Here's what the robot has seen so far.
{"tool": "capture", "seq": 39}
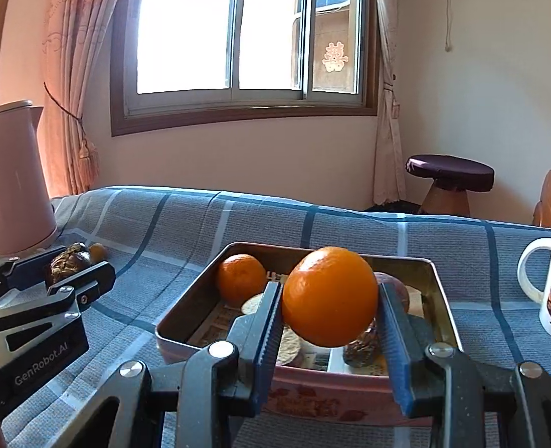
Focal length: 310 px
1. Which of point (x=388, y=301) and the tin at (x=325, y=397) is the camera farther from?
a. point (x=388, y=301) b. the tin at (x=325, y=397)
b.
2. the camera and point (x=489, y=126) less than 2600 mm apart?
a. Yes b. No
a.
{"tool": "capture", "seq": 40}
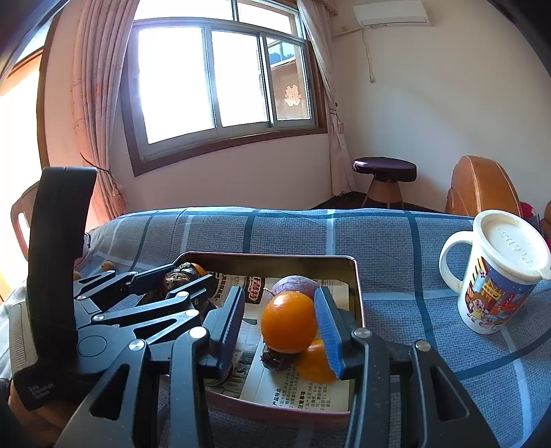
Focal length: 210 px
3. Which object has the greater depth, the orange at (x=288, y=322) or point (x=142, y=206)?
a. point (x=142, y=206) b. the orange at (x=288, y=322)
a.
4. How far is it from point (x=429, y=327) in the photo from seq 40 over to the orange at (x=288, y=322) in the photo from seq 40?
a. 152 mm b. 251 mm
a.
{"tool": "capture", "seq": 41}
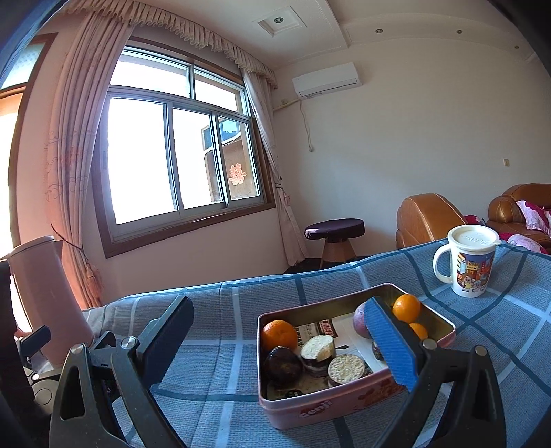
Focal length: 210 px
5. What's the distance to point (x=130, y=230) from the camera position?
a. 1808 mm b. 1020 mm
b.
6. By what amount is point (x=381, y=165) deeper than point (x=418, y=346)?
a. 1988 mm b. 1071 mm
a.
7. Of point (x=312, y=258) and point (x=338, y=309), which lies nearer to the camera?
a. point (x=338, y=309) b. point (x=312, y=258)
a.
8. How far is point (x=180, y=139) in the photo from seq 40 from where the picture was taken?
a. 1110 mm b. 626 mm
a.
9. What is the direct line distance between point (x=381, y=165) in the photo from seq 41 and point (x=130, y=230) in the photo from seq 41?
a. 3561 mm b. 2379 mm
b.
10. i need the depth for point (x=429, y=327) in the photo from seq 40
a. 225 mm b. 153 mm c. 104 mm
b.
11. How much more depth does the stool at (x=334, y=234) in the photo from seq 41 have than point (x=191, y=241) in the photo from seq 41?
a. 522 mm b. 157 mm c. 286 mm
a.
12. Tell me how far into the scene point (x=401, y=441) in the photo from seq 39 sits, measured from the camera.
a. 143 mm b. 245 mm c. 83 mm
a.
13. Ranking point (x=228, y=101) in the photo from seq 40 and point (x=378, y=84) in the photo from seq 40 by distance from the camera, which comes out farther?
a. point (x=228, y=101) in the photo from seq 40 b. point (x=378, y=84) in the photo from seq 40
b.
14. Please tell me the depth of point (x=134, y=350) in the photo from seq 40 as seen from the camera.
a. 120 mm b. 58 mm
b.
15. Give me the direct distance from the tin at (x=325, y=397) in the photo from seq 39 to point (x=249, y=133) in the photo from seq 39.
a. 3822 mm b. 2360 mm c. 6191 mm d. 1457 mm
d.
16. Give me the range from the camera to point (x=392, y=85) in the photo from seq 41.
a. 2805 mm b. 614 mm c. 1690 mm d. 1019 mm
c.
